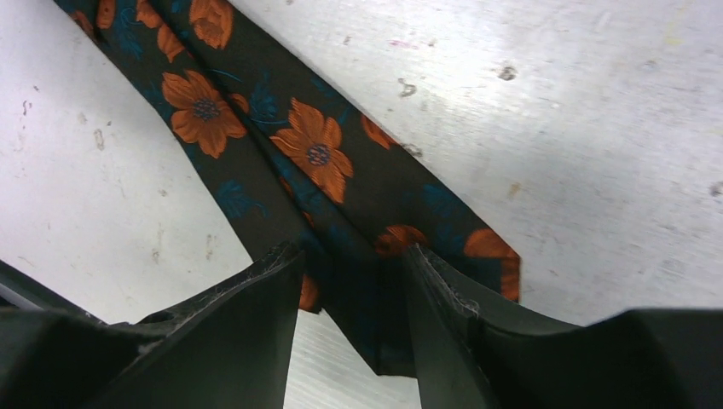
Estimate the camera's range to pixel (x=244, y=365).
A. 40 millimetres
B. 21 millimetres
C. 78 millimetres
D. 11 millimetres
C
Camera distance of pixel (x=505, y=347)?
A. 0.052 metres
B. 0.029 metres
A
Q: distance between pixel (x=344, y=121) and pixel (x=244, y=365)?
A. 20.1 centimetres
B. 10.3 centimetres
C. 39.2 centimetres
B
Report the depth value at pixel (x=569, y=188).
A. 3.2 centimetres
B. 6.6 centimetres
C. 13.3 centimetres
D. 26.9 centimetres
C
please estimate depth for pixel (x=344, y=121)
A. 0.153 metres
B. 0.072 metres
A
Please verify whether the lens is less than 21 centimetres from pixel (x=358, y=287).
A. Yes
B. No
A
